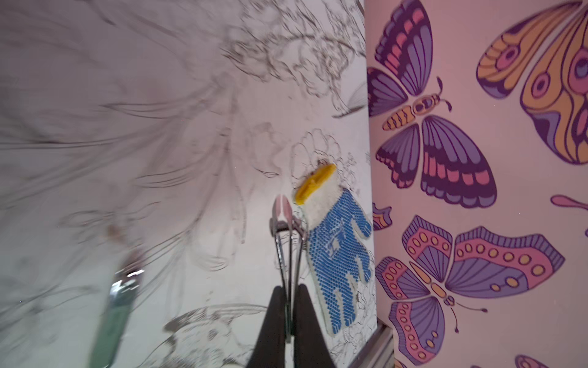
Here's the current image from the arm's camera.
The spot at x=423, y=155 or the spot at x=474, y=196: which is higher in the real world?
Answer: spot at x=474, y=196
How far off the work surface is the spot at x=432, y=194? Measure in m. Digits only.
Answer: 0.080
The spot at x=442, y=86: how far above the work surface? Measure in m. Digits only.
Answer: 0.096
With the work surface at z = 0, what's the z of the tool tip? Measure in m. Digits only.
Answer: 0.096
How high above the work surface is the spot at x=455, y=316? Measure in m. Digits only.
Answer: 0.106
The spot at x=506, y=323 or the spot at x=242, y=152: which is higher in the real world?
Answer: spot at x=506, y=323
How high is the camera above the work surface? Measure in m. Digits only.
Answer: 0.165
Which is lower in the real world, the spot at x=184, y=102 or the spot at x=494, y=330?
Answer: spot at x=184, y=102
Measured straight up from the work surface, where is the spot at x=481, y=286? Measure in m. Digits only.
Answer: 0.136
